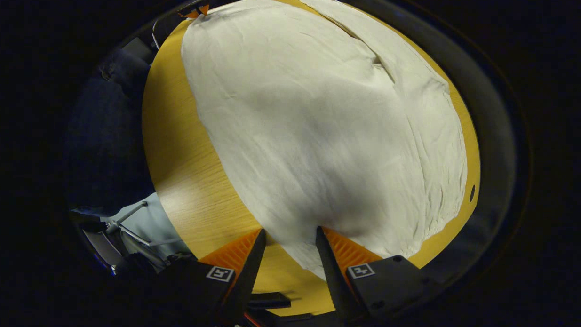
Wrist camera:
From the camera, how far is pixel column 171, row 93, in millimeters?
About 124mm
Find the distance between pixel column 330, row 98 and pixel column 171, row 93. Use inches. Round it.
About 7in
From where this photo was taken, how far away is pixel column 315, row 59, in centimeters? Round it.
About 12cm
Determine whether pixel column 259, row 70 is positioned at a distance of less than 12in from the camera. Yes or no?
Yes
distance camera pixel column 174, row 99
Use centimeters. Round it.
About 13cm
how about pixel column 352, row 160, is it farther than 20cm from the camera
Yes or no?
No
